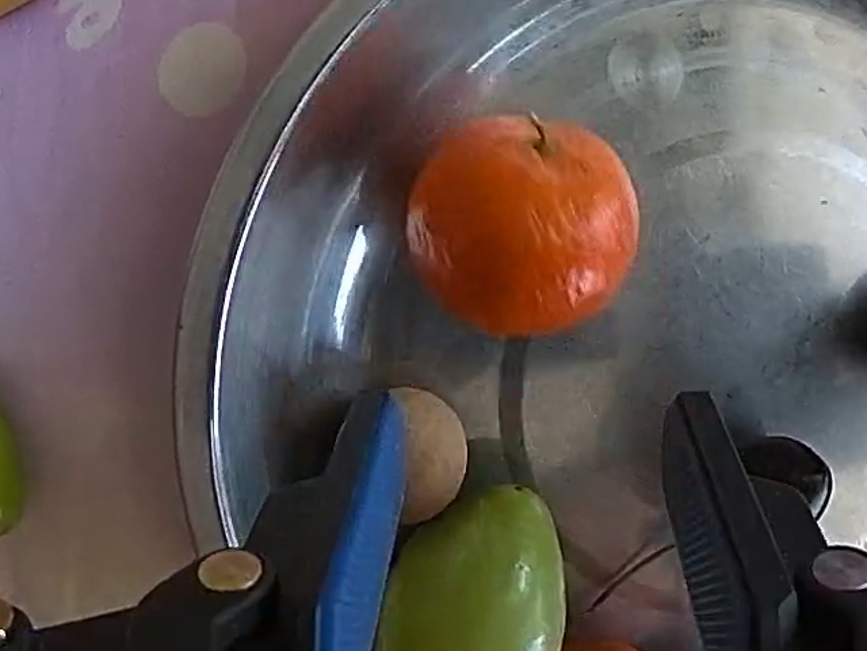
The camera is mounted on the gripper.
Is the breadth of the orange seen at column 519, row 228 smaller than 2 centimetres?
no
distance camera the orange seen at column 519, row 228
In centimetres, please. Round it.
It's roughly 13 centimetres from the lens.
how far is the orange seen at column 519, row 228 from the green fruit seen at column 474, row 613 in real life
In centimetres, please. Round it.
It's about 7 centimetres.
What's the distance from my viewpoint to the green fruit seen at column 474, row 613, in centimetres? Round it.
Looks like 14 centimetres.
